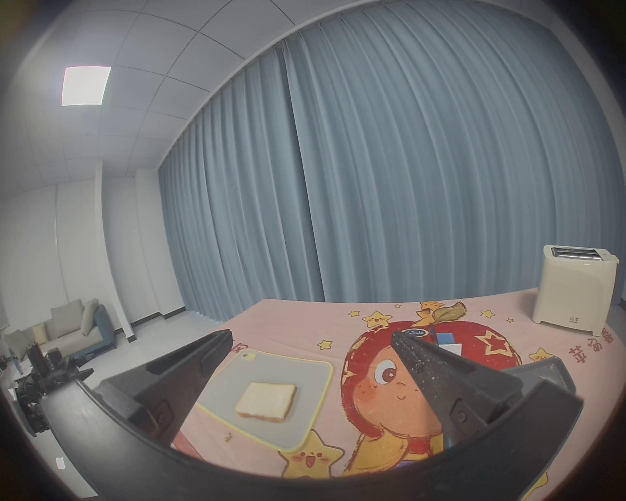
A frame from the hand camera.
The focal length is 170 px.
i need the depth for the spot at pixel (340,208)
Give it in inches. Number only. 40.3
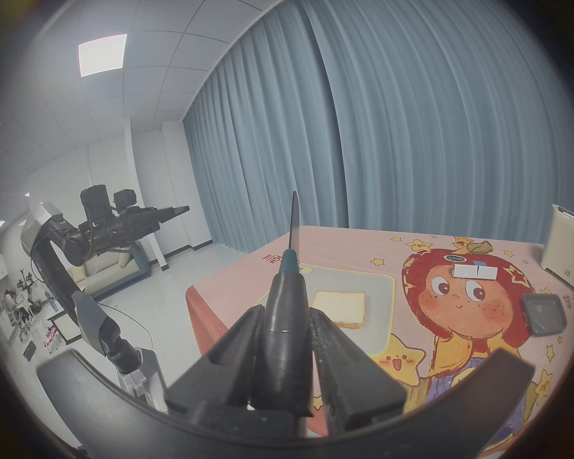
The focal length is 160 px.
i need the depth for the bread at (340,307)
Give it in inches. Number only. 9.6
